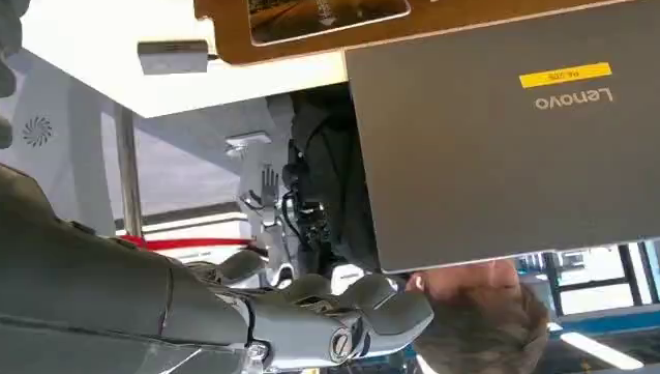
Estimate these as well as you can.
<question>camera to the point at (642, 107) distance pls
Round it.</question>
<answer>35 cm.</answer>
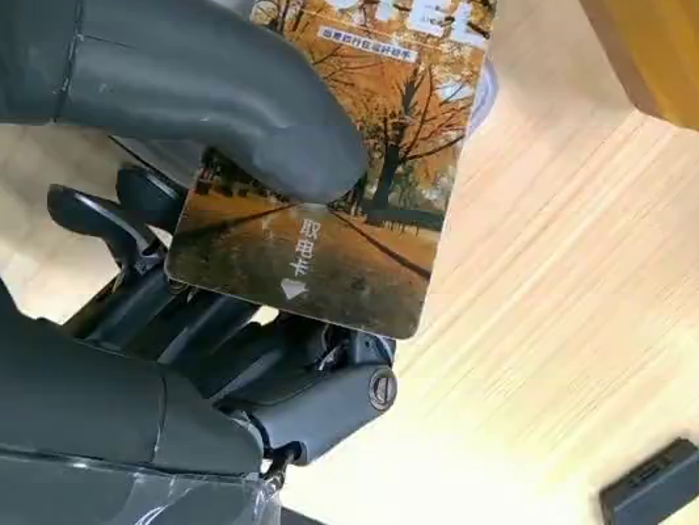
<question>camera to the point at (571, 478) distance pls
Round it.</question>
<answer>34 cm.</answer>
